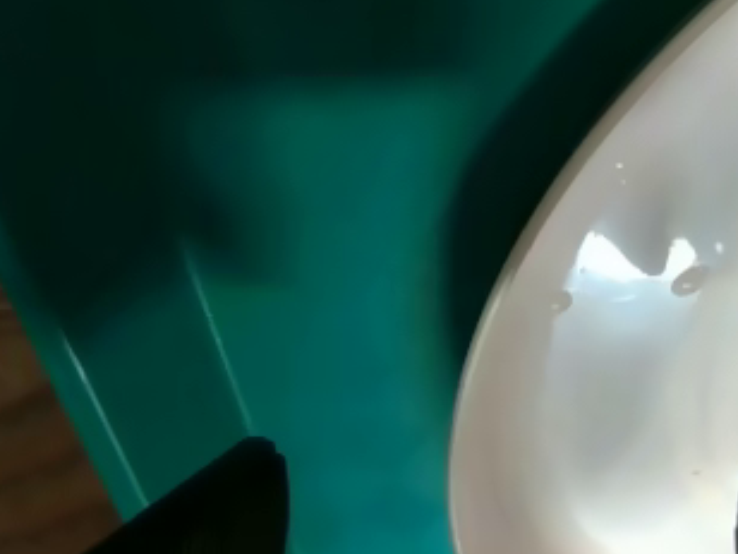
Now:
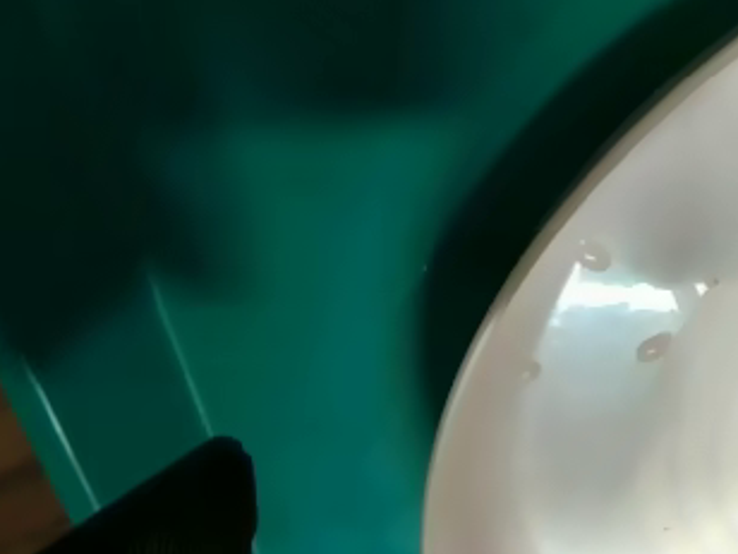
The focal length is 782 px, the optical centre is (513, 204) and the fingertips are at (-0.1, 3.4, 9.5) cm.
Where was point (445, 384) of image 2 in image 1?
[463, 347]
